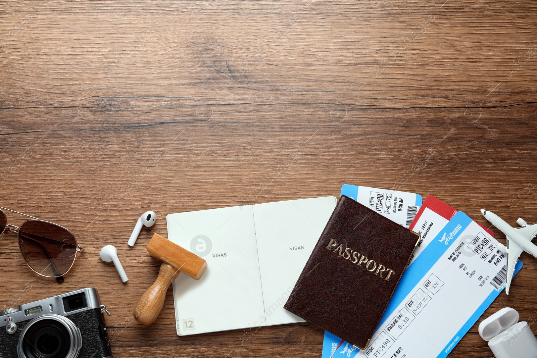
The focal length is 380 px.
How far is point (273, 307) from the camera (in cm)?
38.6
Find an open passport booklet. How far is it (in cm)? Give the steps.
Location: (245, 262)
Edges: (176, 317), (332, 196)
Size in the image = √((332 − 176)² + (317 − 196)²) = 197 px
Actual size ≈ 20.4 cm
Depth = focal length × actual size / size in the image = 380 × 20.4 / 197 = 39.4 cm
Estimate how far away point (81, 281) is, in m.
0.39
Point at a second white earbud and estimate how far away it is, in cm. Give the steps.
Location: (141, 222)
Edges: (128, 244), (153, 211)
Size in the image = √((153 − 128)² + (244 − 211)²) = 41 px
Actual size ≈ 4.2 cm
Depth = focal length × actual size / size in the image = 380 × 4.2 / 41 = 38.9 cm
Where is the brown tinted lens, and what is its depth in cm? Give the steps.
Location: (47, 247)
Edges: (22, 225), (69, 268)
Size in the image = √((69 − 22)² + (268 − 225)²) = 64 px
Actual size ≈ 6.5 cm
Depth = focal length × actual size / size in the image = 380 × 6.5 / 64 = 38.6 cm
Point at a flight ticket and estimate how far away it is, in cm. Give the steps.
Location: (386, 202)
Edges: (341, 188), (417, 212)
Size in the image = √((417 − 341)² + (212 − 188)²) = 80 px
Actual size ≈ 8.5 cm
Depth = focal length × actual size / size in the image = 380 × 8.5 / 80 = 40.4 cm
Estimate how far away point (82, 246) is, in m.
0.40
